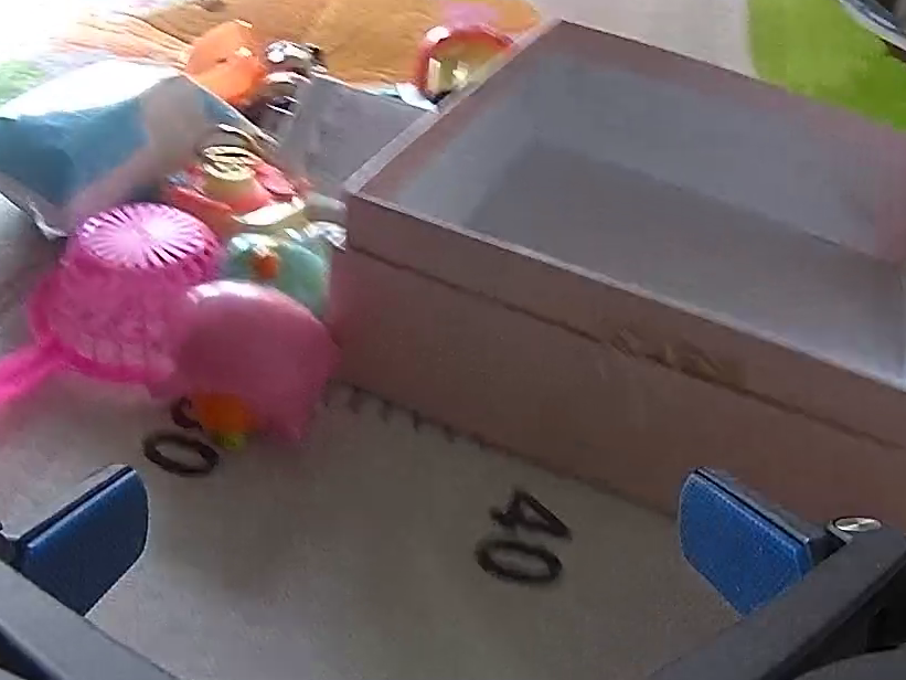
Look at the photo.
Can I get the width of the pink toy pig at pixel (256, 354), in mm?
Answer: About 46 millimeters.
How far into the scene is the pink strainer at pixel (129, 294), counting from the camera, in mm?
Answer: About 246 millimeters.
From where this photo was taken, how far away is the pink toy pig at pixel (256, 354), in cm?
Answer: About 22.4 centimeters.
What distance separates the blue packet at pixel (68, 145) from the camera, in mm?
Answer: About 281 millimeters.
